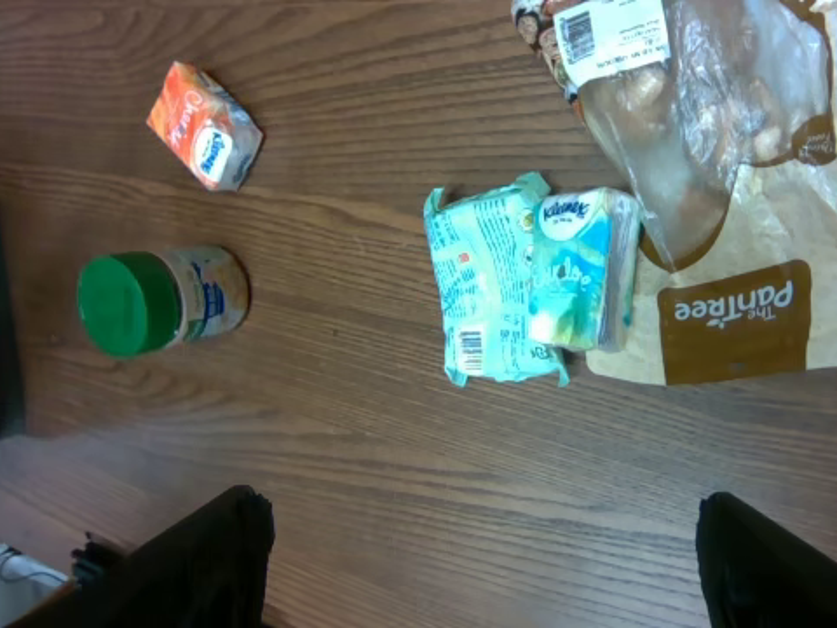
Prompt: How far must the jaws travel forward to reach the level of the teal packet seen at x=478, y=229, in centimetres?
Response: 22.3

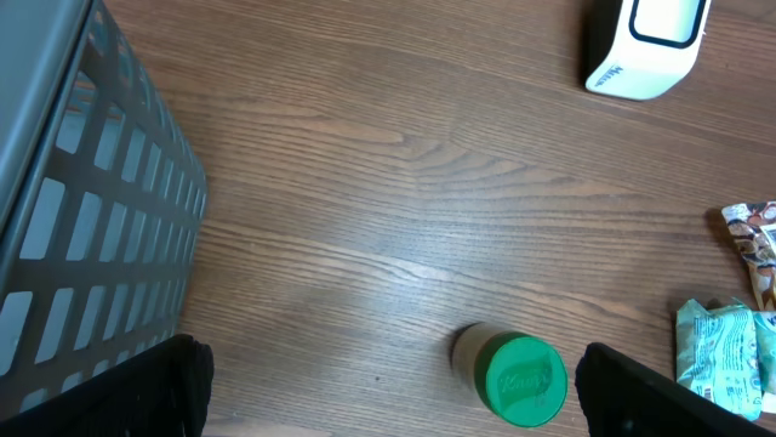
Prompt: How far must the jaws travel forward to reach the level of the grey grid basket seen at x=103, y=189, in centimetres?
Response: 7.3

